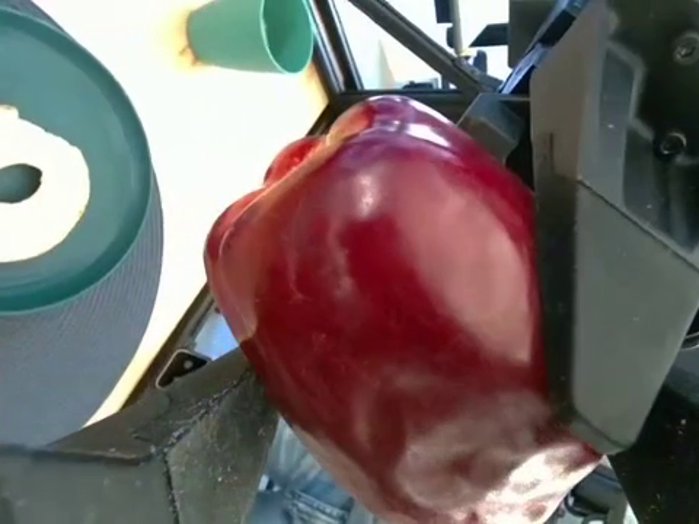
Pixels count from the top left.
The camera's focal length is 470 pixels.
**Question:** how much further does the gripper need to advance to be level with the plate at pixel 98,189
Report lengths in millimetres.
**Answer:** Around 275mm forward.

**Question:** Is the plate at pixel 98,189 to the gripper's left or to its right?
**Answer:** From what I can see, left.

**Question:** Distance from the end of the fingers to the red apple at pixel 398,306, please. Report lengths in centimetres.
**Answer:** Something like 4.1cm.

